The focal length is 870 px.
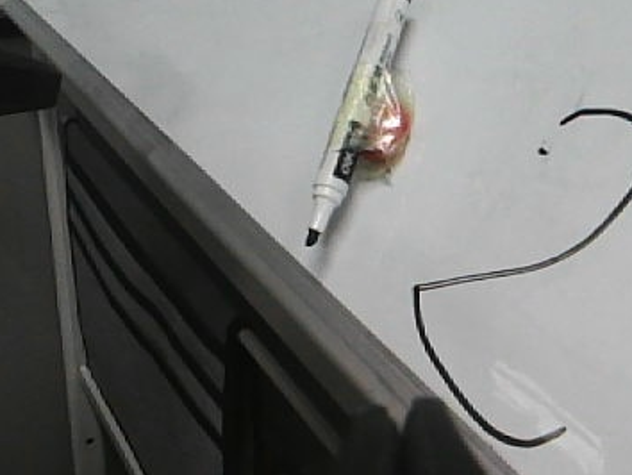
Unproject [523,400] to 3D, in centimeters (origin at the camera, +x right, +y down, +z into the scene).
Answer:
(7.0, 5.5, 28.9)

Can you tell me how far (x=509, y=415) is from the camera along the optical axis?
0.953 ft

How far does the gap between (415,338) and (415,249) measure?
0.132 feet

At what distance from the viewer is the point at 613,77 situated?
32.5 centimetres

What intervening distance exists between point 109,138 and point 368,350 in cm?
32.5

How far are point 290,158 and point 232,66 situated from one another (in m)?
0.105

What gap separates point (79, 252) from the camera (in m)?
0.886

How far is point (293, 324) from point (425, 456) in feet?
0.949

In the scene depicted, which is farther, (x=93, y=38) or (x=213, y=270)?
(x=93, y=38)

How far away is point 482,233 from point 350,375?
0.076m

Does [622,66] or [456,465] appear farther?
[622,66]

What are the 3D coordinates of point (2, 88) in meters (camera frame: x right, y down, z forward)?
(-0.154, -0.074, 0.454)

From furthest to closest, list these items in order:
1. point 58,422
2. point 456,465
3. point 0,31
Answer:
1. point 58,422
2. point 0,31
3. point 456,465

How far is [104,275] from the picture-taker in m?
0.798

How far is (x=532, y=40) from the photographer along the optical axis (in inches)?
14.25

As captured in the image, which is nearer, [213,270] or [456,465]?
[456,465]

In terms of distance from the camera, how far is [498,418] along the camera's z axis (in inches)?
11.53

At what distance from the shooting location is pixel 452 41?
0.396 m

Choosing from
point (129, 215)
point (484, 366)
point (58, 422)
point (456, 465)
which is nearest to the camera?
point (456, 465)

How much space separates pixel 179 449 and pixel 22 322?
435mm

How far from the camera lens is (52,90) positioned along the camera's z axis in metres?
0.475

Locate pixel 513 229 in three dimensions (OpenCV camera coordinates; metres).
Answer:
(0.074, -0.003, 0.325)

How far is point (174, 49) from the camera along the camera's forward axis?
57.6 centimetres
